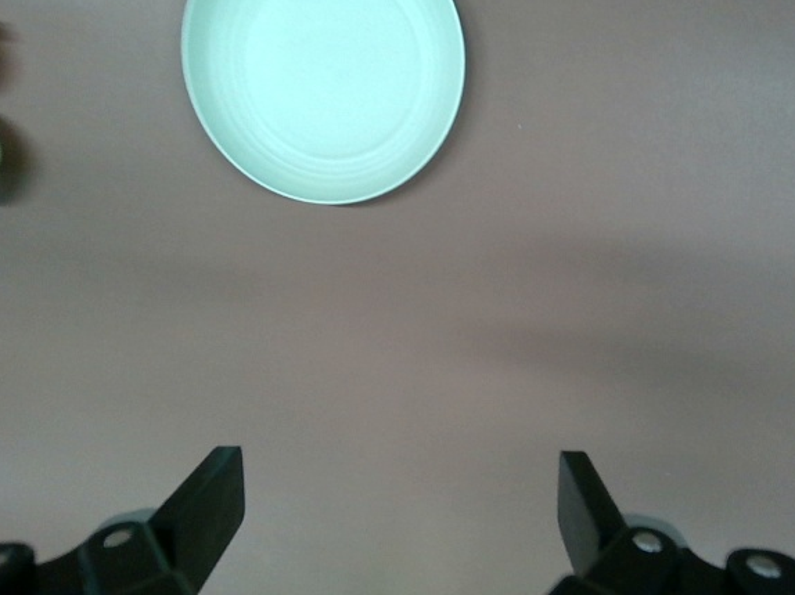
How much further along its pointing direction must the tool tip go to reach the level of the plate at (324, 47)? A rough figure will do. 12 inches
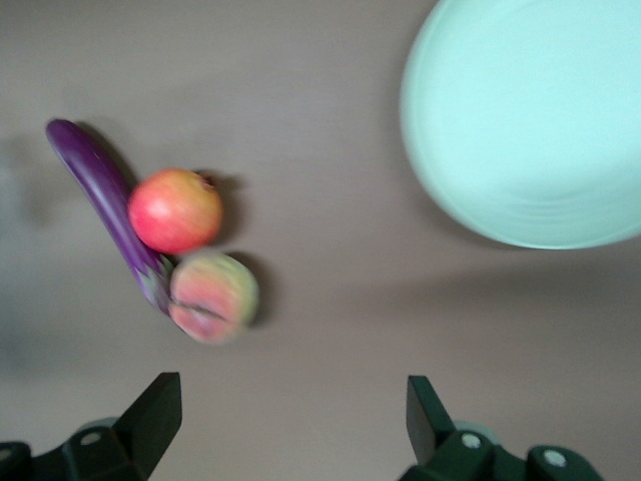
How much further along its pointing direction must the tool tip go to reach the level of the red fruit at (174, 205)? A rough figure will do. 7 inches
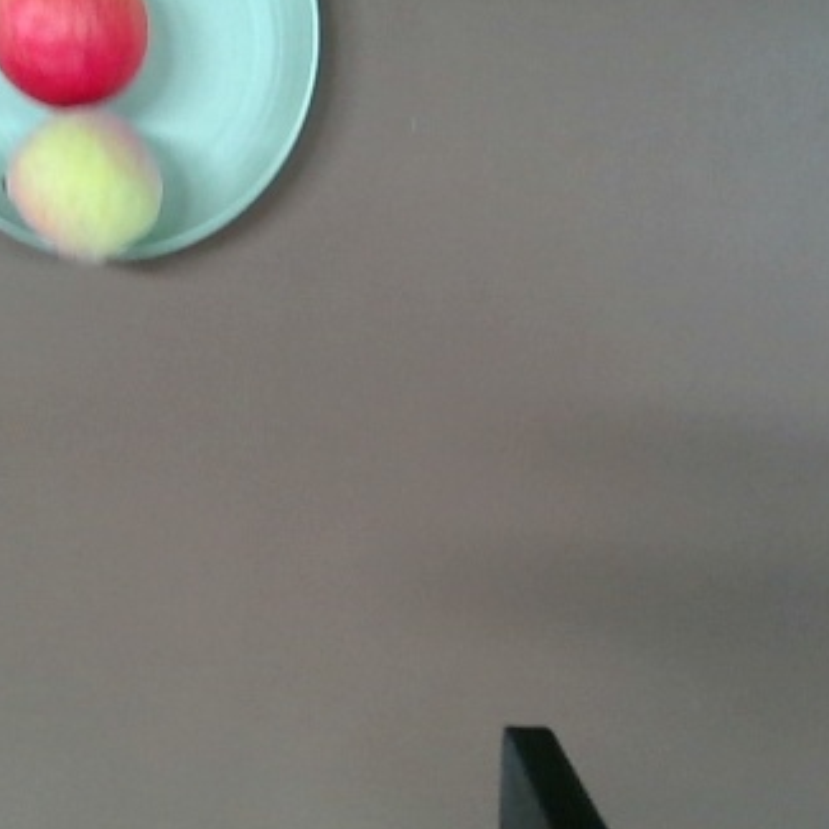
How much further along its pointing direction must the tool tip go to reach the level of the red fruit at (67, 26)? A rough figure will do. 13 inches
